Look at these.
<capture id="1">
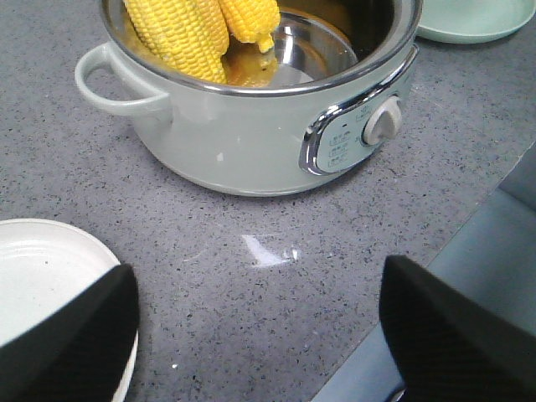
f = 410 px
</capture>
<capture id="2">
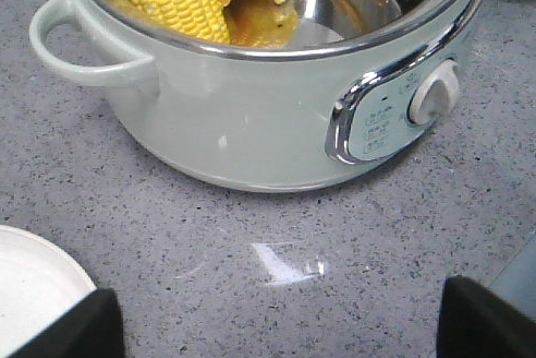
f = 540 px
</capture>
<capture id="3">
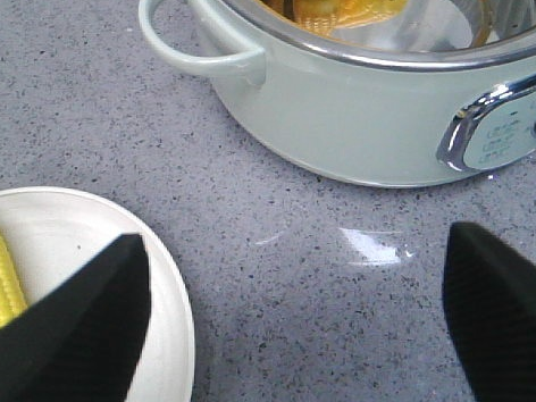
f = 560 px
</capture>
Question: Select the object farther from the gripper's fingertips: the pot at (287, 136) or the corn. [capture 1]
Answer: corn

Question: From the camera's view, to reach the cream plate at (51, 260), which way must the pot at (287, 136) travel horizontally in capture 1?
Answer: left

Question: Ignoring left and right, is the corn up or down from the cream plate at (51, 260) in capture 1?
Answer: up

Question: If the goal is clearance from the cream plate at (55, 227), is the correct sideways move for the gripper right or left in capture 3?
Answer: right

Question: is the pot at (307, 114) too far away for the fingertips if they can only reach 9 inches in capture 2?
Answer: no

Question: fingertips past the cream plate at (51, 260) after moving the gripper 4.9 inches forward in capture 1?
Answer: no

